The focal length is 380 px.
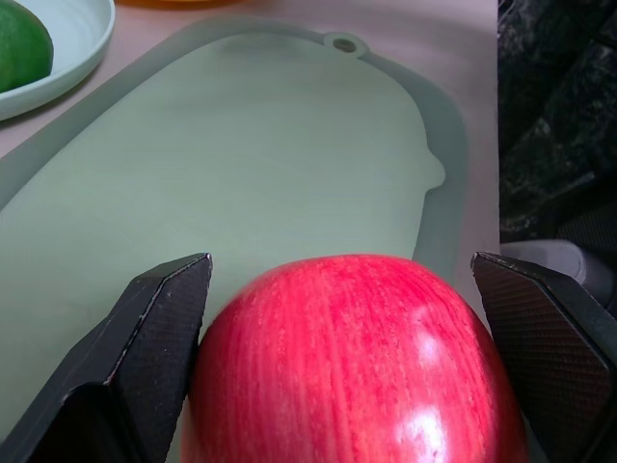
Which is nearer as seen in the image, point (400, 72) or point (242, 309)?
point (242, 309)

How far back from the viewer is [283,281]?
81 millimetres

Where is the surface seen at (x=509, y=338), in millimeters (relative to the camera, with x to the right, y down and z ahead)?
(44, 23, 83)

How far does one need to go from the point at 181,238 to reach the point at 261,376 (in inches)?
4.30

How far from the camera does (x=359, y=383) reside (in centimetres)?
6.3

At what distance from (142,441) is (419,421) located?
4.6 cm

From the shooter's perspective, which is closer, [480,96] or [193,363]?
[193,363]

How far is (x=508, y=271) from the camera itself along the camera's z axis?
0.271ft

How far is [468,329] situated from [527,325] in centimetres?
1.2

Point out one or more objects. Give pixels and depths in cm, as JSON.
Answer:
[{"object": "apple", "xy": [347, 357], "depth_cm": 6.6}]

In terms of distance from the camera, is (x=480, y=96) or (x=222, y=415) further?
(x=480, y=96)

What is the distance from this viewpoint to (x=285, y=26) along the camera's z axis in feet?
0.970

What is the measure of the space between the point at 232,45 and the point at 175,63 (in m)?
0.047

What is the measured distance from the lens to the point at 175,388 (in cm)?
7.5

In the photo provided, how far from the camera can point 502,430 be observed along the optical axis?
6.6cm

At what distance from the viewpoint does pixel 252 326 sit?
0.240 ft

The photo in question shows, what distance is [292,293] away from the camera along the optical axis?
0.076 meters

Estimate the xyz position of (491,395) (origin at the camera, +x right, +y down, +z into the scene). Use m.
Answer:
(0.034, 0.030, 0.069)
